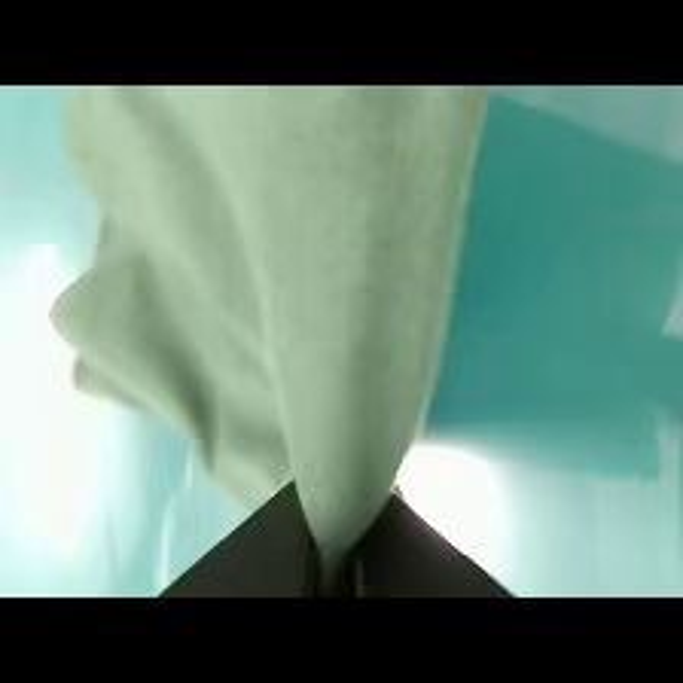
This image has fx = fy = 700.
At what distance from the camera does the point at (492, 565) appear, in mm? 288 mm
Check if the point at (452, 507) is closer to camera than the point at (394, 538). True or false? false
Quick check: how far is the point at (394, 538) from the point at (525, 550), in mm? 175 mm
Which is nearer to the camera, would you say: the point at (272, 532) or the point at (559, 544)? the point at (272, 532)
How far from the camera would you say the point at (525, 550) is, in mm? 280 mm
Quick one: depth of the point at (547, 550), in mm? 275 mm
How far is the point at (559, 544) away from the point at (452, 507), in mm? 43 mm
